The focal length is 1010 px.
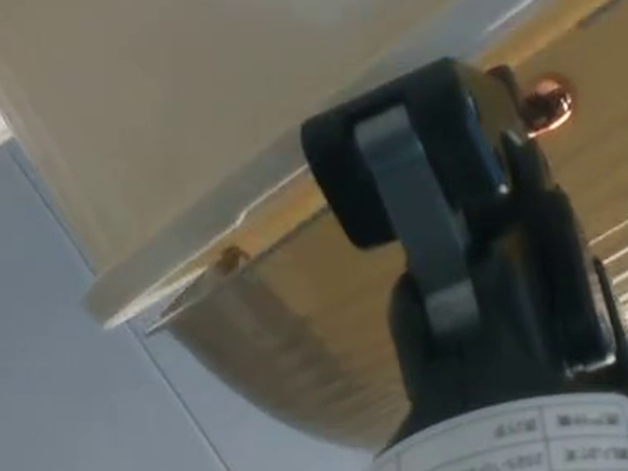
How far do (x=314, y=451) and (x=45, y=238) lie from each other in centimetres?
42.3

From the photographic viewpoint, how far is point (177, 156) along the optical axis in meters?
0.286

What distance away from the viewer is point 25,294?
124.1 cm

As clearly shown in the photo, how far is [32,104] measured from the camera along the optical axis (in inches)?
12.62

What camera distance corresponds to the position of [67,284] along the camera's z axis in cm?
125.0

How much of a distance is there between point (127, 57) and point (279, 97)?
0.053 meters

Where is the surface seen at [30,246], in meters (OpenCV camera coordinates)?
(-0.342, 0.013, 1.247)

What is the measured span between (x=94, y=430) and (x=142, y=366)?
3.69 inches

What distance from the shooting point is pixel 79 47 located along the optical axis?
0.303 meters

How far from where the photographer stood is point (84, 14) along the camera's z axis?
300 mm

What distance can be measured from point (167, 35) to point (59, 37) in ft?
0.139

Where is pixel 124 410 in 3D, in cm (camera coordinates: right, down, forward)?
(-23.1, 21.3, 124.6)

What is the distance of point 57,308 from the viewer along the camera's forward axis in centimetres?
124.6

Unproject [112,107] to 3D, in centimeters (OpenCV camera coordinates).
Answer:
(-5.8, -3.7, 29.9)

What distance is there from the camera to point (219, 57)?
277 millimetres

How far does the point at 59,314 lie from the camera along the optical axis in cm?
124.5

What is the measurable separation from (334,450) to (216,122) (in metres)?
1.039
